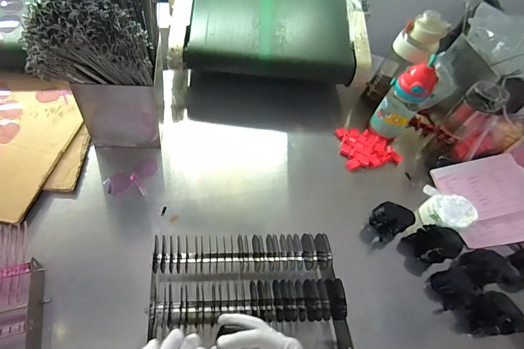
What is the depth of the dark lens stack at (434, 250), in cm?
65.9
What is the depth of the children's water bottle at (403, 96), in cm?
75.2
